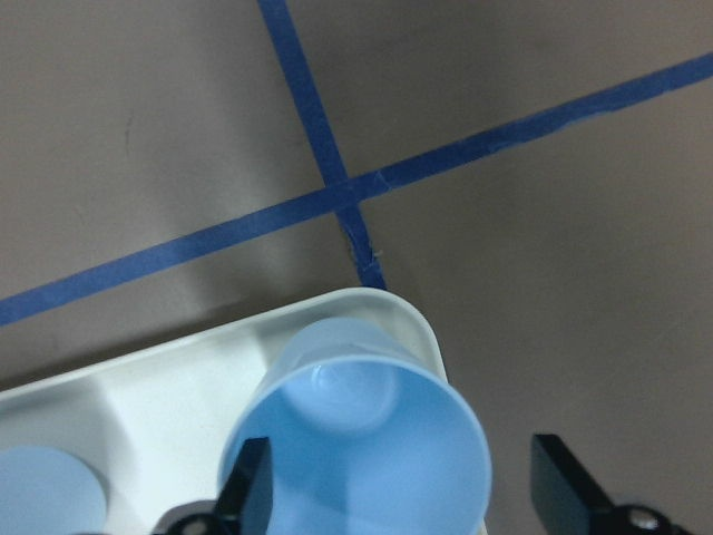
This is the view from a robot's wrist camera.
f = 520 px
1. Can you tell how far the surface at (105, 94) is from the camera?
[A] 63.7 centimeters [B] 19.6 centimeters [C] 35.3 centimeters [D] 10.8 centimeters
[B] 19.6 centimeters
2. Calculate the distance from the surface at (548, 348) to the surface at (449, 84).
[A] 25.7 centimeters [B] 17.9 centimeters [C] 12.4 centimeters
[C] 12.4 centimeters
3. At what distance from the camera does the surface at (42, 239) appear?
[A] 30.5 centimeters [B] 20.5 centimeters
[B] 20.5 centimeters
